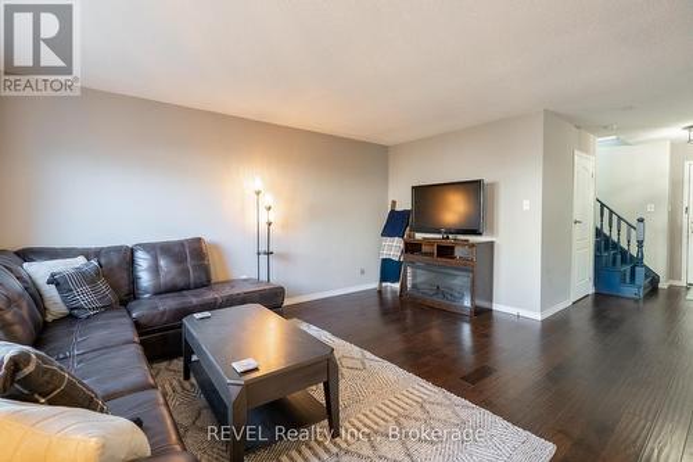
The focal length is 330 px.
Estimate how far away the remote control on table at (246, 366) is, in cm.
153.8
